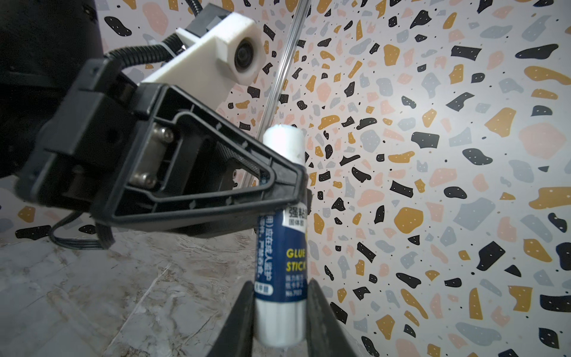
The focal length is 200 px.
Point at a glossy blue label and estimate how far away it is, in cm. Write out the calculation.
Pixel: (280, 285)
Opposite edges: (257, 252), (306, 253)
Apparent size = √((306 − 257)² + (253 − 252)²) = 49 px
Actual size ≈ 2.0 cm
Depth = focal length × actual size ÷ apparent size = 200 × 2.0 ÷ 49 = 8.2 cm
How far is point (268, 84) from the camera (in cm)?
79.0
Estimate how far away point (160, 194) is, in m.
0.089
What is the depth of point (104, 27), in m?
0.461
